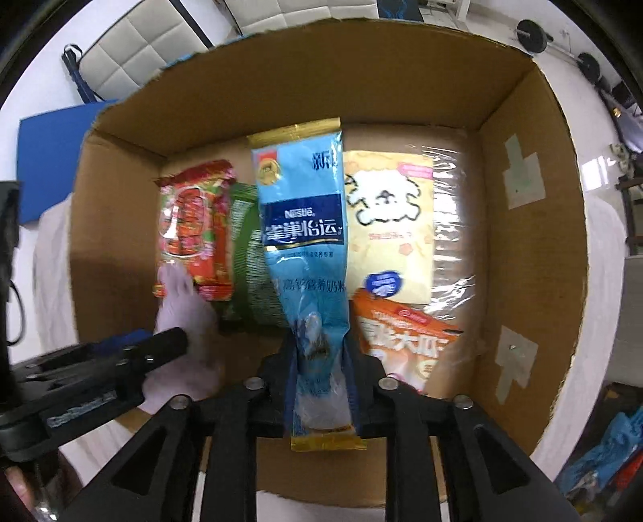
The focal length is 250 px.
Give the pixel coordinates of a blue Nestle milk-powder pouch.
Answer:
[310, 249]

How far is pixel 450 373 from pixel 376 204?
149mm

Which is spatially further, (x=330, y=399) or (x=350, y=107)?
(x=350, y=107)

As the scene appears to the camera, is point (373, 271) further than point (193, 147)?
No

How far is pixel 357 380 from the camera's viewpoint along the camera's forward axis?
83mm

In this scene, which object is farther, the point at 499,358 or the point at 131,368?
the point at 499,358

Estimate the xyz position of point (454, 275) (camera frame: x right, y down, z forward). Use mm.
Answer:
(101, 2, 167)

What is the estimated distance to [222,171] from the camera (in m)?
0.192

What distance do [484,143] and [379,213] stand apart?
4.55 inches

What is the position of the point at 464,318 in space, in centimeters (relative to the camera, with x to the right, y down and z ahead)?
(11.4, 3.6, 17.0)

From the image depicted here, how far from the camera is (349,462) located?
191 millimetres

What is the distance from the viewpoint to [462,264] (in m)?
0.165

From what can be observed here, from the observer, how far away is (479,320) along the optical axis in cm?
16.7

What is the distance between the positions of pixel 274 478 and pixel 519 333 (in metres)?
0.278

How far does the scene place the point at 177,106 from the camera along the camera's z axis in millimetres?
122

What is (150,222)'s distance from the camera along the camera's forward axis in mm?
201

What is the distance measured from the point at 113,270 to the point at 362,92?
0.792 feet

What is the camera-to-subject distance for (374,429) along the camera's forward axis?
65mm
